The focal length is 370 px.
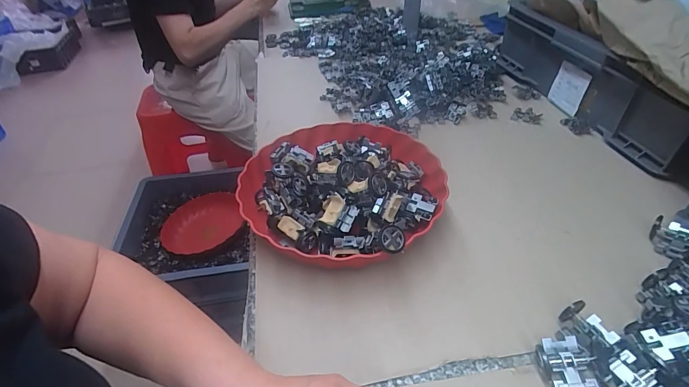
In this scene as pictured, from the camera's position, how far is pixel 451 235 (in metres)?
0.435

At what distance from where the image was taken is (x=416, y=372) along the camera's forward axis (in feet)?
1.047

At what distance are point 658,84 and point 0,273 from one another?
2.139ft

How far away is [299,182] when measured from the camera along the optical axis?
44.1 centimetres

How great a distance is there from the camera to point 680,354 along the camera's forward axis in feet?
0.977

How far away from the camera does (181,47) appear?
3.686 feet

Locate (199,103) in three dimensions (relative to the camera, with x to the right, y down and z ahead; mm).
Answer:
(-495, -307, 1267)

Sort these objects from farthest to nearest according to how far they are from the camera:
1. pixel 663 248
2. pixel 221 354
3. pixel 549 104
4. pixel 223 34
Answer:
1. pixel 223 34
2. pixel 549 104
3. pixel 663 248
4. pixel 221 354

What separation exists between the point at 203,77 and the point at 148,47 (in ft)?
0.593

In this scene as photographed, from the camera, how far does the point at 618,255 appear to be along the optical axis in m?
0.408

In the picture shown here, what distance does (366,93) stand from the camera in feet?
2.187

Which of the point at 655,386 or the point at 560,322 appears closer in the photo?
the point at 655,386

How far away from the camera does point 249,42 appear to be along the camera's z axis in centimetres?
153.4

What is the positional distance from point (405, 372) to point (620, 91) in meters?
0.503

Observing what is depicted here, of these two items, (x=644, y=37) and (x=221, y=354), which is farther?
(x=644, y=37)

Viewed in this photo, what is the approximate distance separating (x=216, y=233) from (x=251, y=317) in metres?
0.814

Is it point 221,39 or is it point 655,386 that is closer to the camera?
point 655,386

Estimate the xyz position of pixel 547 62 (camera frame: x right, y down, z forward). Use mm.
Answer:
(358, -231, 652)

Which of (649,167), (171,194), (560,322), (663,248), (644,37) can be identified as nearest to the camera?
(560,322)

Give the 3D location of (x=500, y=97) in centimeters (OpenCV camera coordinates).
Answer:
(28.3, -17.5, 67.1)

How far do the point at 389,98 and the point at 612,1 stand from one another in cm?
33.0

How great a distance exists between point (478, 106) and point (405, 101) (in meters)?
0.126

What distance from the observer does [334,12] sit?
117.7 centimetres
